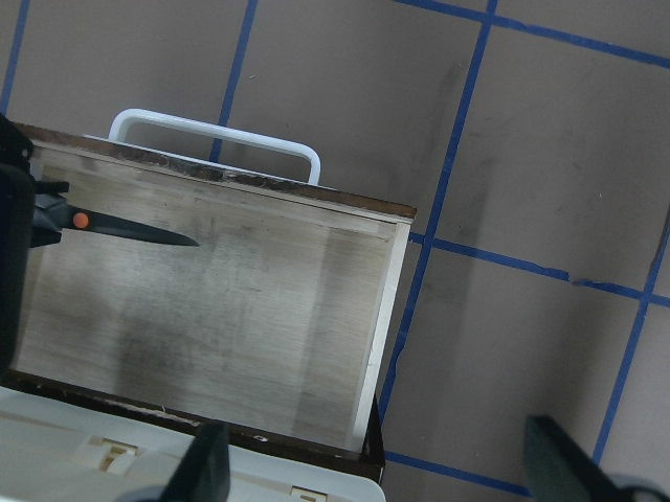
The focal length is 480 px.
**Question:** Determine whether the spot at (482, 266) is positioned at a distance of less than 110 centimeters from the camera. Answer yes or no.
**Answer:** yes

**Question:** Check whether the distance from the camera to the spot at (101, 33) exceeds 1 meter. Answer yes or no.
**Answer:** no

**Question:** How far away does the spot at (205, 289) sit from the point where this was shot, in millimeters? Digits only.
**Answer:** 414

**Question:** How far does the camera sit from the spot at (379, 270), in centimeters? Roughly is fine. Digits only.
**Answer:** 41

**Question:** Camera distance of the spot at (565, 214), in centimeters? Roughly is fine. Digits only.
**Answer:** 52

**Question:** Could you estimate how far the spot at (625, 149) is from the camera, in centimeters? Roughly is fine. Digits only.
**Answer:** 51

